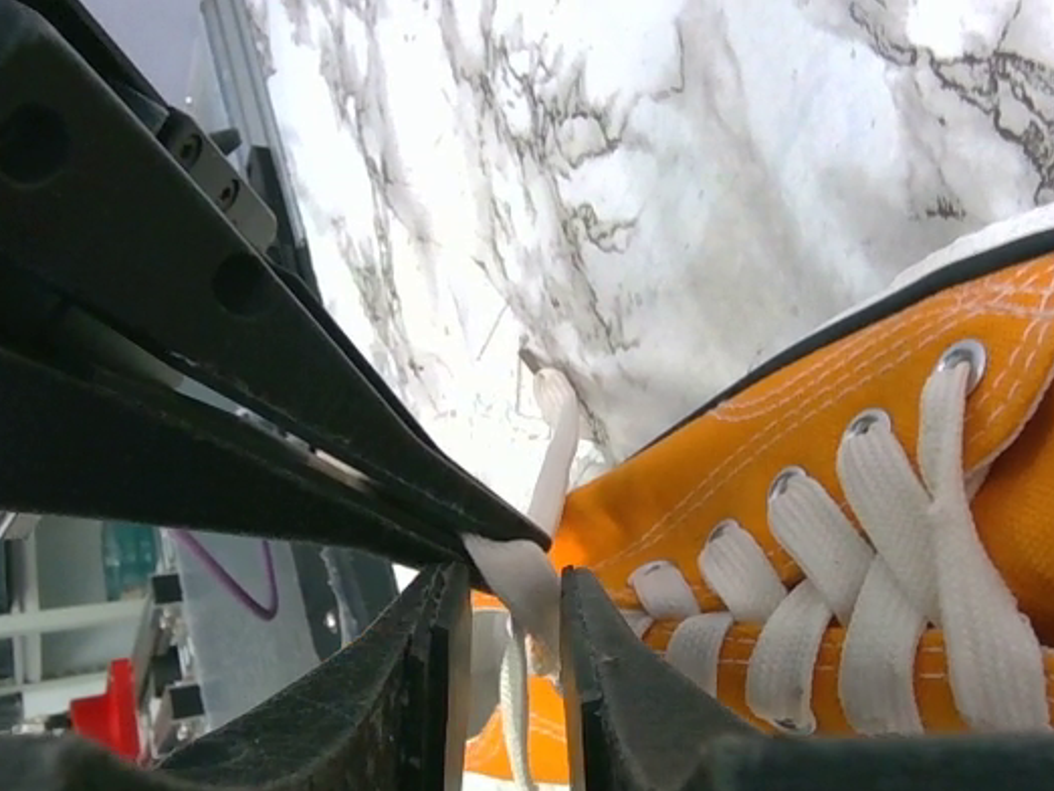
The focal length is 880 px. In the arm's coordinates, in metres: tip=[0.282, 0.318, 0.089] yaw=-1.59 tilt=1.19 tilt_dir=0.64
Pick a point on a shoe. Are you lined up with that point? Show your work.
Shoe: pixel (1018, 515)
Spot straight below the gripper: (659, 563)
Error right in the picture ≈ 0.070 m
Error up in the picture ≈ 0.015 m
Picture right, in the arm's axes = (cos(yaw), sin(yaw)) = (cos(-1.59), sin(-1.59)) = (-0.019, -1.000)
Picture up, in the arm's axes = (-sin(yaw), cos(yaw)) = (1.000, -0.019)
Move = error right * picture right + error up * picture up = 0.070 * (-0.019, -1.000) + 0.015 * (1.000, -0.019) = (0.014, -0.070) m
New position = tip + move = (0.282, 0.318) + (0.014, -0.070) = (0.296, 0.248) m
Distance to move = sqrt(0.014^2 + (-0.070)^2) = 0.071 m
Lined up (within 0.02 m)? 0.071 >= 0.02, so no
